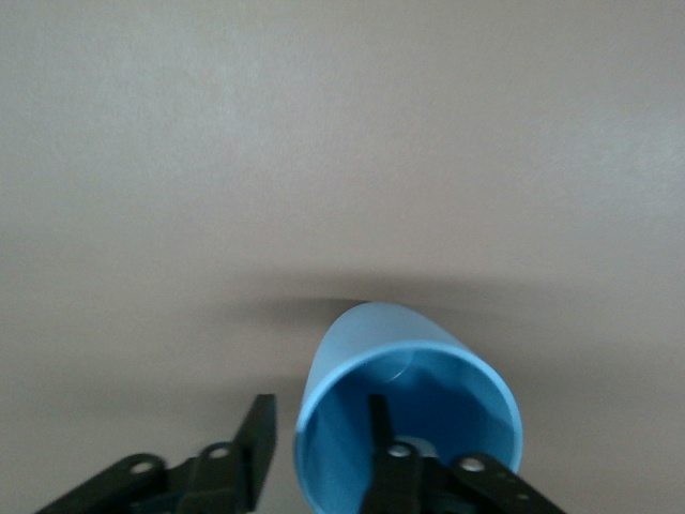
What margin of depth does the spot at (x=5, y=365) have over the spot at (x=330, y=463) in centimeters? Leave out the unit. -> 6.0
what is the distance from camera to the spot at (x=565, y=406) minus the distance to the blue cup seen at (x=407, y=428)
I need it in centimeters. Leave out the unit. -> 6.0
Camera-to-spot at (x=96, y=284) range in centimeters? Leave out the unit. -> 23.2
